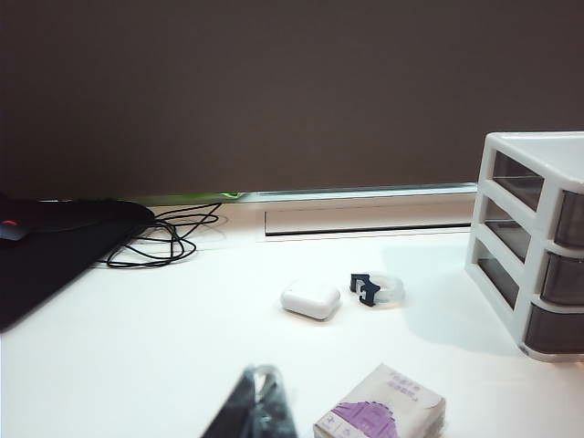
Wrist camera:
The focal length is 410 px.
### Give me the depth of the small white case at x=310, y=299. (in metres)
Around 0.408 m

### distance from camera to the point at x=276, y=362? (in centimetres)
Around 35.7 cm

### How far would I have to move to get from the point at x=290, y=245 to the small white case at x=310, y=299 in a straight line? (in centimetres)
Around 15.5 cm

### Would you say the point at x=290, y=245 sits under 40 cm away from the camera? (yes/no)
No

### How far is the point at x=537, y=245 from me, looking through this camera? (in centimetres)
Around 33.2 cm

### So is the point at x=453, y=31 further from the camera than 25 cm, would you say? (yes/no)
Yes

